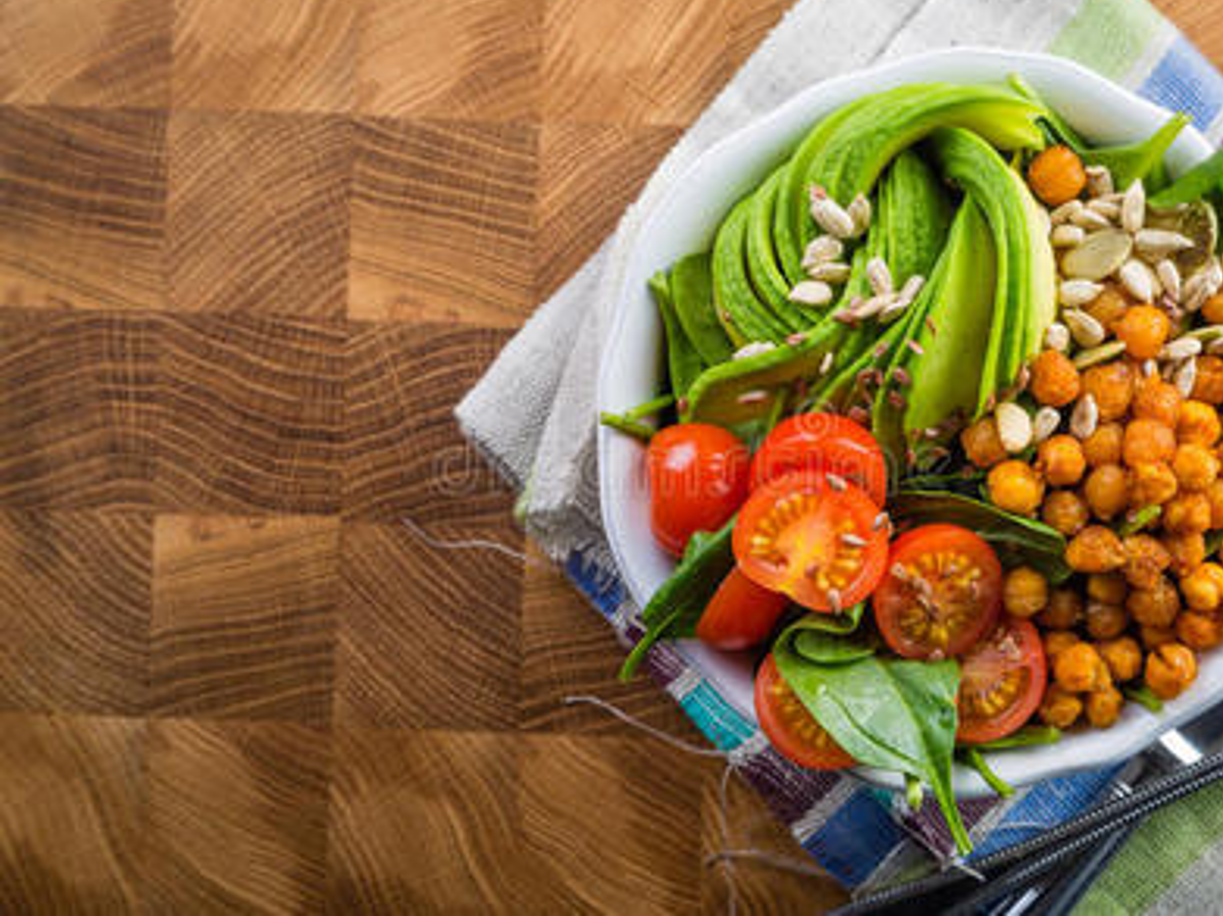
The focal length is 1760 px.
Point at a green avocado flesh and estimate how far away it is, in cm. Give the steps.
Pixel: (921, 251)
Edges: (680, 407), (1049, 126)
Size in pixels = √((1049 − 680)² + (407 − 126)²) = 464 px
True size ≈ 9.7 cm
Distance from the camera = focal length × true size ÷ size in pixels = 1760 × 9.7 ÷ 464 = 36.8 cm
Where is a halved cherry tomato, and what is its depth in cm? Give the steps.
Pixel: (811, 539)
Edges: (739, 514), (883, 564)
Size in pixels = √((883 − 739)² + (564 − 514)²) = 152 px
True size ≈ 3.0 cm
Distance from the camera = focal length × true size ÷ size in pixels = 1760 × 3.0 ÷ 152 = 34.7 cm
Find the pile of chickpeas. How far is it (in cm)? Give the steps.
Pixel: (1146, 504)
Edges: (1090, 723), (1221, 289)
Size in pixels = √((1221 − 1090)² + (723 − 289)²) = 453 px
True size ≈ 9.5 cm
Distance from the camera = focal length × true size ÷ size in pixels = 1760 × 9.5 ÷ 453 = 36.9 cm
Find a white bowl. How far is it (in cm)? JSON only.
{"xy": [692, 236], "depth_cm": 38.6}
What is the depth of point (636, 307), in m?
0.38
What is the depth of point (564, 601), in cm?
47.5
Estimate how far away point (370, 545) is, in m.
0.48
